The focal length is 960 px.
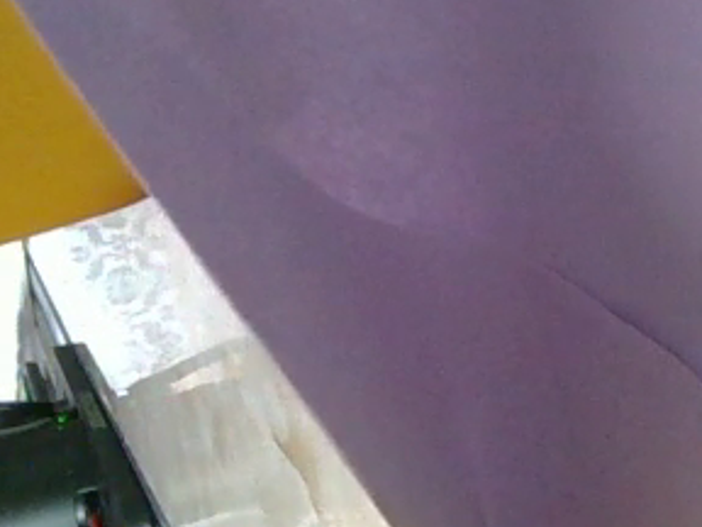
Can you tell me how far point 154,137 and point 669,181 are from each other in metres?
0.037

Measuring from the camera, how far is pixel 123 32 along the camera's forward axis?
6.7 centimetres

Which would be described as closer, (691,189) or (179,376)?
(691,189)

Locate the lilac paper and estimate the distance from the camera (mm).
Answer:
(432, 8), 72 mm

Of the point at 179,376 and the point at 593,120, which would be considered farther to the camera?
the point at 179,376

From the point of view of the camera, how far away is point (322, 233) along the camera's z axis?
0.245 feet

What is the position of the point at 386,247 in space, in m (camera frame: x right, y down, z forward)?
(0.003, -0.001, 0.077)

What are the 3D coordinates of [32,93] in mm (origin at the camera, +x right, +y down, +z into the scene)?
(-22, -12, 71)

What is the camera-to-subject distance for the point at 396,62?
0.239 feet

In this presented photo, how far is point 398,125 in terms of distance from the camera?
0.074 meters

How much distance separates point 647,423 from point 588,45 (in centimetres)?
3.0

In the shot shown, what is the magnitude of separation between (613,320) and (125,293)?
0.285 m

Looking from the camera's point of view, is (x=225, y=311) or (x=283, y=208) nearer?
(x=283, y=208)

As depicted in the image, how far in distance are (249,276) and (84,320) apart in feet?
1.373

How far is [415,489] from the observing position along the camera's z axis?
0.080 metres

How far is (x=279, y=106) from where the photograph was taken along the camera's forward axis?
7.2 centimetres

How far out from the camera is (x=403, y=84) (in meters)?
0.073

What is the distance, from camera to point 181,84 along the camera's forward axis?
69mm
